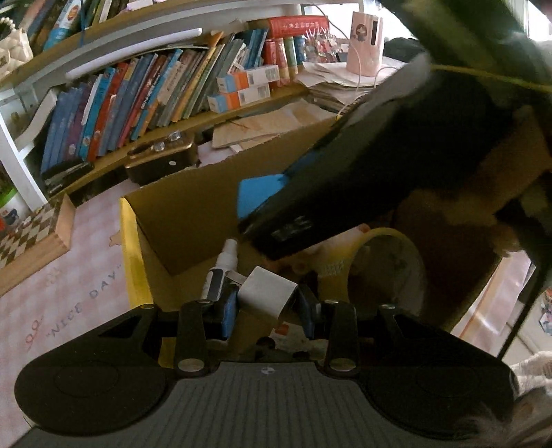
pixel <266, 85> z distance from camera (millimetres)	565
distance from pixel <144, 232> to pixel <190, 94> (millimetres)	447
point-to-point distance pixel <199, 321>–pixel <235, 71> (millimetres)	615
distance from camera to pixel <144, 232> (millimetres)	225
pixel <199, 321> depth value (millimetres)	85
